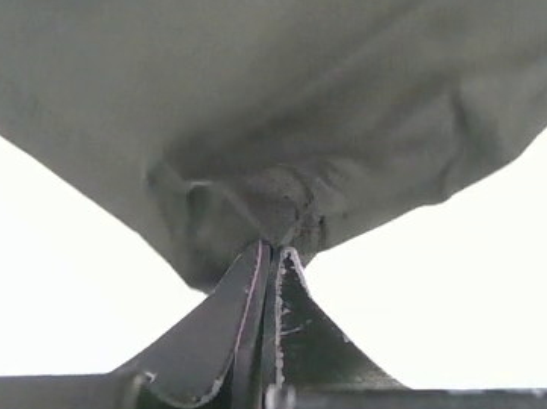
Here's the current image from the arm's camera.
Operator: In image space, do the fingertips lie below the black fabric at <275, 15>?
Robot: Yes.
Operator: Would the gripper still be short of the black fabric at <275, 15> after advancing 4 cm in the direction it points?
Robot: Yes.
